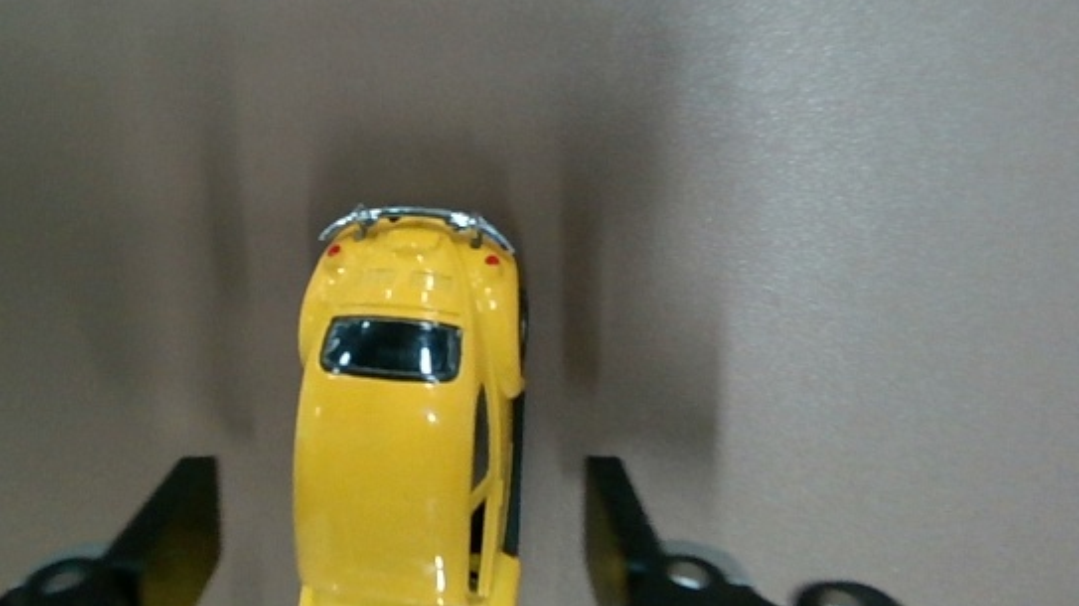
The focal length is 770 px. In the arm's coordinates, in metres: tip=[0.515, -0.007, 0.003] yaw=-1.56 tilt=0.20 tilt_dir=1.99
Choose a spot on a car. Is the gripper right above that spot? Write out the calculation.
Car: pixel (404, 454)
Going straight down, the gripper lands at: (401, 484)
Error right in the image ≈ 0.007 m
Error up in the image ≈ 0.019 m
Image right, in the arm's axes = (cos(yaw), sin(yaw)) = (cos(-1.56), sin(-1.56)) = (0.011, -1.000)
Image up, in the arm's axes = (-sin(yaw), cos(yaw)) = (1.000, 0.011)
Move = error right · image right + error up · image up = 0.007 · (0.011, -1.000) + 0.019 · (1.000, 0.011) = (0.019, -0.007) m
Goal = tip + move = (0.515, -0.007) + (0.019, -0.007) = (0.534, -0.014) m
Length of the move = √(0.019² + (-0.007)²) = 0.02025 m
Lined up (within 0.02 m)? 0.02025 ≥ 0.02, so no
